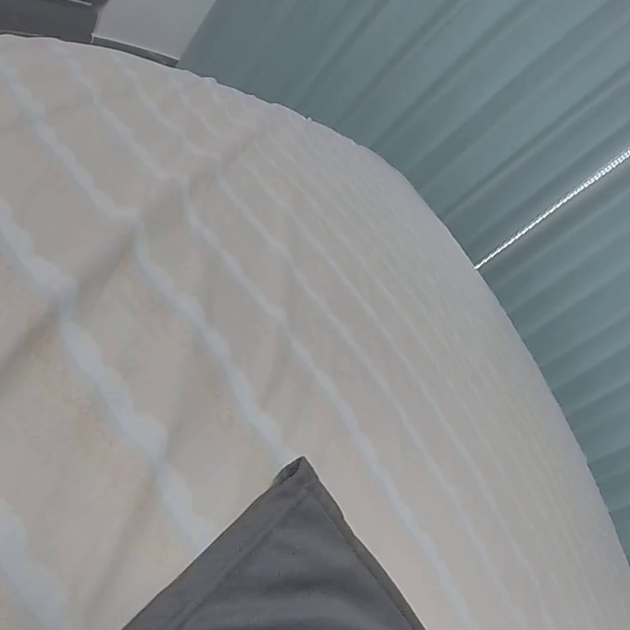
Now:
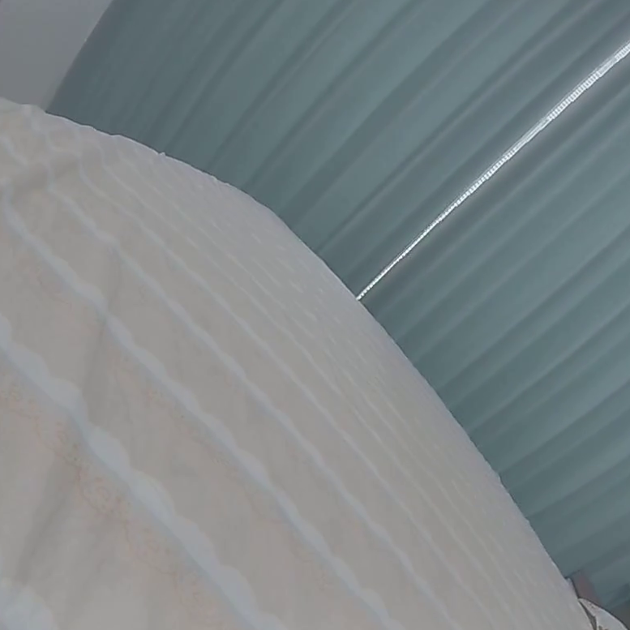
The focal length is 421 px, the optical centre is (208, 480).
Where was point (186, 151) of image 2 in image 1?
[320, 104]
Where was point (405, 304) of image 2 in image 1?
[522, 278]
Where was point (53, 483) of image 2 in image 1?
[276, 366]
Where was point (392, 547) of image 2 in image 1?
[473, 469]
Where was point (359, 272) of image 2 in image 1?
[481, 241]
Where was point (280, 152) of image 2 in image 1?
[413, 115]
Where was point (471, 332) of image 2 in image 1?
[583, 316]
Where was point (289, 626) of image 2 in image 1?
[397, 485]
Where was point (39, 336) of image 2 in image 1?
[258, 277]
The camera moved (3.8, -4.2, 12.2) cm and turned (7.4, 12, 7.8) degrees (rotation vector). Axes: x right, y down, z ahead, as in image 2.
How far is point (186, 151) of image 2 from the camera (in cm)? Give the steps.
Match in image 1: (320, 104)
Lens distortion: too large to triangulate
Depth by eye ~ 136.4 cm
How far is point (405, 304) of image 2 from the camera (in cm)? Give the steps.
Match in image 1: (522, 278)
Lens distortion: too large to triangulate
Depth by eye ~ 124.6 cm
